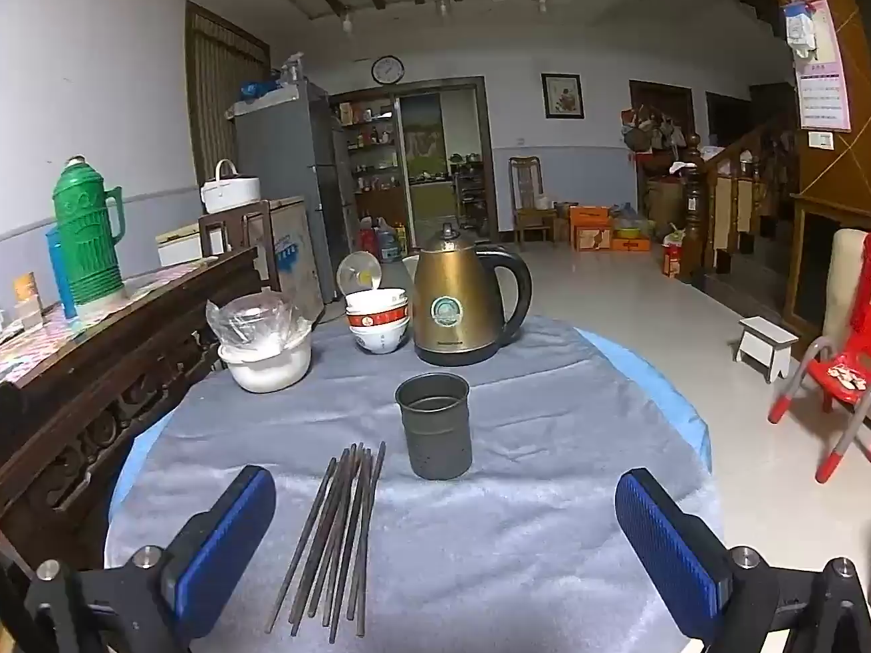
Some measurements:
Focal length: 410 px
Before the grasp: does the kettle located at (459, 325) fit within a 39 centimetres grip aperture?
yes
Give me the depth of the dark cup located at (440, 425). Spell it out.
forty-two centimetres
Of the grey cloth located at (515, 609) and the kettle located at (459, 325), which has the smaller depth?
the grey cloth
